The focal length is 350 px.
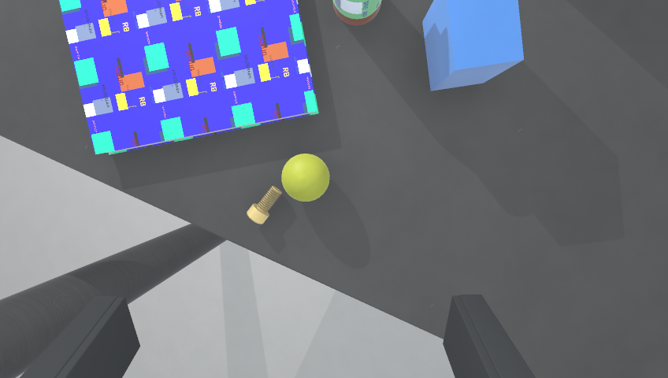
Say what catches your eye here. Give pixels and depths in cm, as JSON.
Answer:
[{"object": "ball", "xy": [305, 177], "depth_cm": 29.4}, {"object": "block", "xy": [471, 41], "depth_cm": 24.8}, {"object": "book", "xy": [186, 68], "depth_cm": 31.4}, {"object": "bolt", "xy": [264, 206], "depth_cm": 32.7}]

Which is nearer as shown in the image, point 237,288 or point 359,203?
point 359,203

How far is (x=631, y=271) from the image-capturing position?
331 millimetres

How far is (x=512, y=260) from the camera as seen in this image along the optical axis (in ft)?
1.098

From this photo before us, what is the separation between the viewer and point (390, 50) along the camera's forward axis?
32.4 centimetres

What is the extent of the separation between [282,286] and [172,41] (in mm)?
1022

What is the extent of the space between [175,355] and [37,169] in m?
0.807

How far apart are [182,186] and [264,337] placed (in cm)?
104.3

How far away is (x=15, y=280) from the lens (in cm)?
126.2

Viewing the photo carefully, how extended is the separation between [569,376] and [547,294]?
85 mm

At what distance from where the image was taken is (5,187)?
1235mm

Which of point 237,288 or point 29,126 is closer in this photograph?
point 29,126

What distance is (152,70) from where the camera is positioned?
0.315 metres

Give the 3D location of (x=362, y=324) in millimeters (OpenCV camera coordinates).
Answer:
(99, 469, 1220)

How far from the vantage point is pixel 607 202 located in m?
0.326

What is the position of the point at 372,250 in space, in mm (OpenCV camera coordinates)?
(37, 59, 340)

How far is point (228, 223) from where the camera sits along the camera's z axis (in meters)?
0.343

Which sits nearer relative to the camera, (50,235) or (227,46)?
(227,46)
